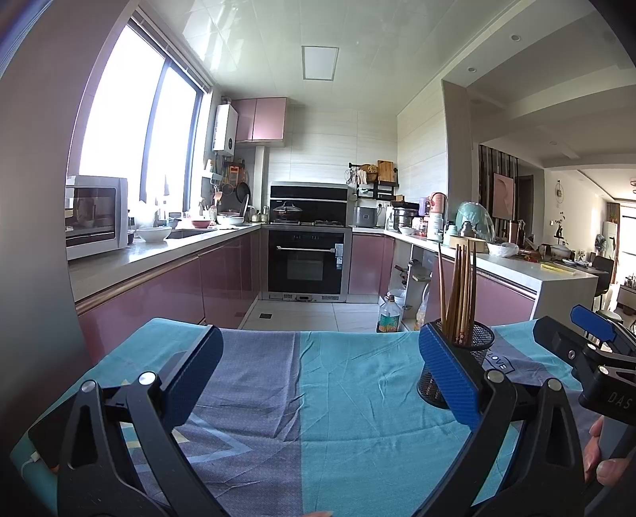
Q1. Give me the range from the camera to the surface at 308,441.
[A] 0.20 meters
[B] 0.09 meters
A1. A

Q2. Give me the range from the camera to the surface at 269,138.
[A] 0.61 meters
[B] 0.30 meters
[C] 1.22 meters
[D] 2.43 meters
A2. D

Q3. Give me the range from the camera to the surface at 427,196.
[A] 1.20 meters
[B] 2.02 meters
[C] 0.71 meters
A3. B

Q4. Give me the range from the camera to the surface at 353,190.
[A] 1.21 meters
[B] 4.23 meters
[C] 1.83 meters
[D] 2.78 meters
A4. D

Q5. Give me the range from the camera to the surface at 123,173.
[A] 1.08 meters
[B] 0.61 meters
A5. A

